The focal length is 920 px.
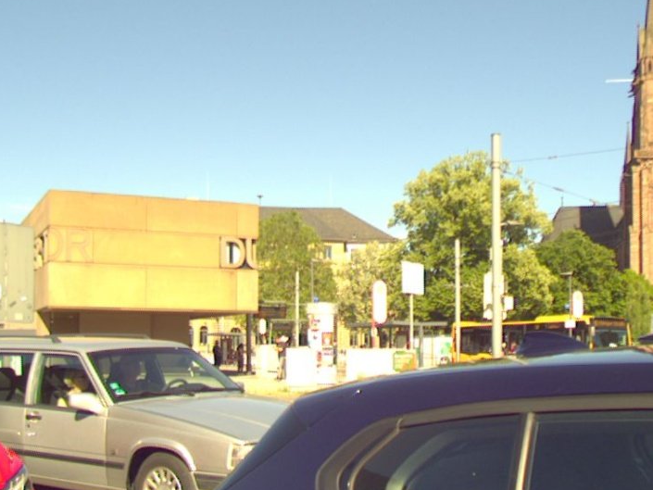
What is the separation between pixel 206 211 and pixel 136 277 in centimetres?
417

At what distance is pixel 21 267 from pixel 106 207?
932 inches

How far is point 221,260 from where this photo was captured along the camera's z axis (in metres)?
40.2

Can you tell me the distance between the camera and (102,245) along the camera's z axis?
125 feet

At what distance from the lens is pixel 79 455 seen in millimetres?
7102

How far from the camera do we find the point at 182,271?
129ft

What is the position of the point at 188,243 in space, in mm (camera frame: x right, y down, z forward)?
(-5946, -56, 39668)

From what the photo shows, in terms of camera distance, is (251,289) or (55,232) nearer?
(55,232)

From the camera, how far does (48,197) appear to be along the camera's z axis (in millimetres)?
37531

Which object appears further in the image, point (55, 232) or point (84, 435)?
point (55, 232)

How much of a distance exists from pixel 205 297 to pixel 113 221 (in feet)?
16.4

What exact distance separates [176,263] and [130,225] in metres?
2.50

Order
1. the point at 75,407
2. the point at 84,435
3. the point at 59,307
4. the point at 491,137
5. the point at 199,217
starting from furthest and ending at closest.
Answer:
the point at 199,217 → the point at 59,307 → the point at 491,137 → the point at 75,407 → the point at 84,435

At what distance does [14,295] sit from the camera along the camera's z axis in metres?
15.0

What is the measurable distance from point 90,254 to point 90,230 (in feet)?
3.10

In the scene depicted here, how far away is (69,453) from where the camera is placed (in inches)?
281

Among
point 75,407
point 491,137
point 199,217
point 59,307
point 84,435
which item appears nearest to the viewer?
point 84,435

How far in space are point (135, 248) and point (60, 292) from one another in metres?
3.57

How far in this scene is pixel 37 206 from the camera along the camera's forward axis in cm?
4035

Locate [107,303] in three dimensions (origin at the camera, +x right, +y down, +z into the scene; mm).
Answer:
(-9058, 2369, 37944)

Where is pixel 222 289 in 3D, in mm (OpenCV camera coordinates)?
(-4519, 1904, 40048)

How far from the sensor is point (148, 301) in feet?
127

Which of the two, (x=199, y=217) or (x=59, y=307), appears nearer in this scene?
(x=59, y=307)
